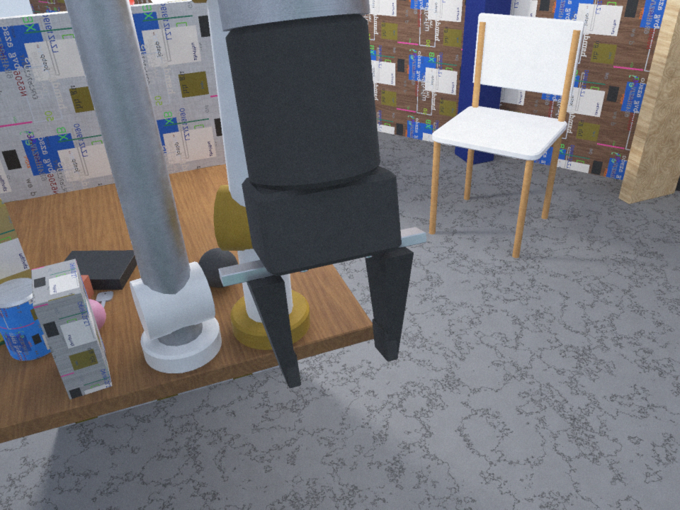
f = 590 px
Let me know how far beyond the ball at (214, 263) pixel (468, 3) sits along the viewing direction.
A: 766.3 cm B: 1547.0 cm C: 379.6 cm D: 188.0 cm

D

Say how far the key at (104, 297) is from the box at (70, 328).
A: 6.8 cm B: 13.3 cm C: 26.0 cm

C

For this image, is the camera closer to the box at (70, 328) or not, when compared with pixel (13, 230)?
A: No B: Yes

B

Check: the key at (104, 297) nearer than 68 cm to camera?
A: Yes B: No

B

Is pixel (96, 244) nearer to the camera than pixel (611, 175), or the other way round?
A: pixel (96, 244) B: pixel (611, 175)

A

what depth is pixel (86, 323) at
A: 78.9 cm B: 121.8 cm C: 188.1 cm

A

